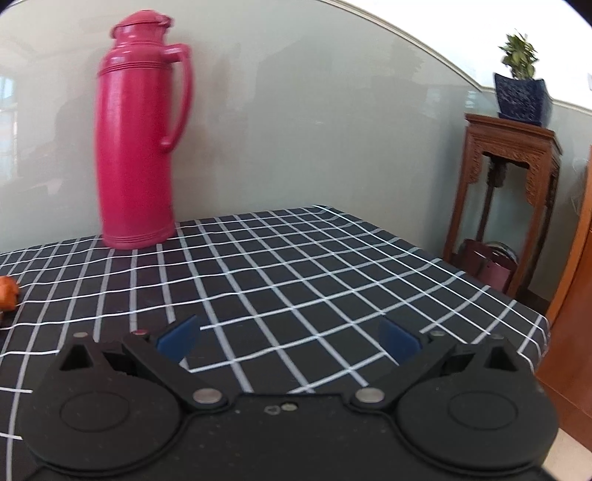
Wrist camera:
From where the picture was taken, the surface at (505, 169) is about 795 mm away.
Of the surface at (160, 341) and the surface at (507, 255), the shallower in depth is the surface at (160, 341).
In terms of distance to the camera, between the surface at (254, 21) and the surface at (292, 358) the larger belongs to the surface at (254, 21).
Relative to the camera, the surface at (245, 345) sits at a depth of 218 mm.
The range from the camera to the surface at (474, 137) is 665 mm.
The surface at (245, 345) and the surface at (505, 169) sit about 1127 mm from each other.
